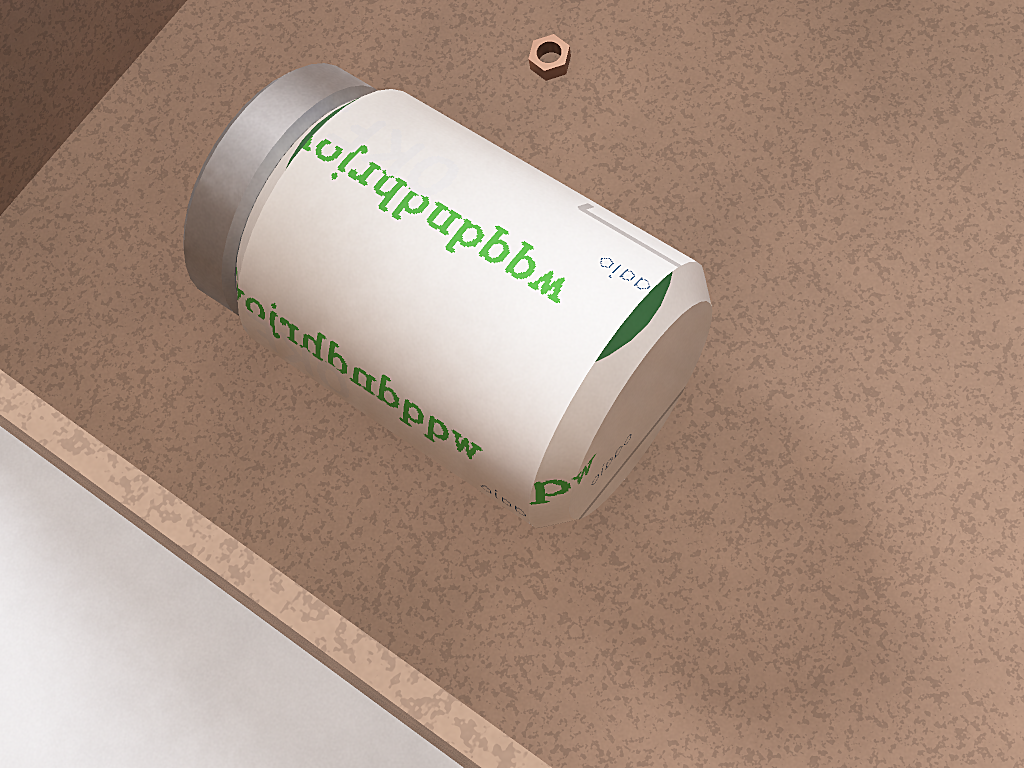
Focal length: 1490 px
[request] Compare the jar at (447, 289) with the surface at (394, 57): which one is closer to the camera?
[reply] The jar at (447, 289).
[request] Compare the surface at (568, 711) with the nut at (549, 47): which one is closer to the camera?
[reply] The surface at (568, 711).
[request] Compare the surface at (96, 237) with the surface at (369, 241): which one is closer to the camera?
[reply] The surface at (369, 241).
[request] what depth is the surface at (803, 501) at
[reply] 339mm.
